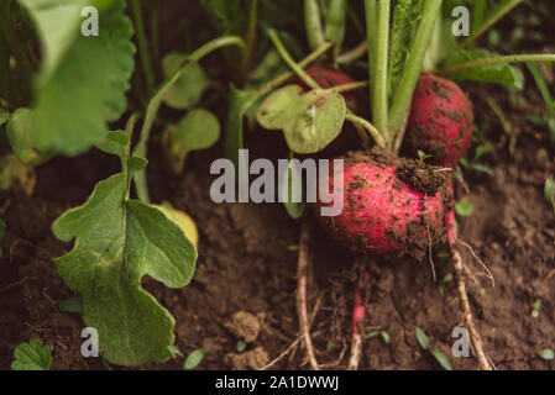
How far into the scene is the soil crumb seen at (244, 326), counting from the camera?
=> around 22.4 centimeters
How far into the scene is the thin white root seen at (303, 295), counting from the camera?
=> around 22.6 centimeters
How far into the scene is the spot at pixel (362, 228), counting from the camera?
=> around 21.3 centimeters
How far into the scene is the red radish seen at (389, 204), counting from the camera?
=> around 21.1 centimeters
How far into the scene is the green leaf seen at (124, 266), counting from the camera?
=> around 20.4 centimeters
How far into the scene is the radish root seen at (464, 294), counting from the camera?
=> around 22.3 centimeters
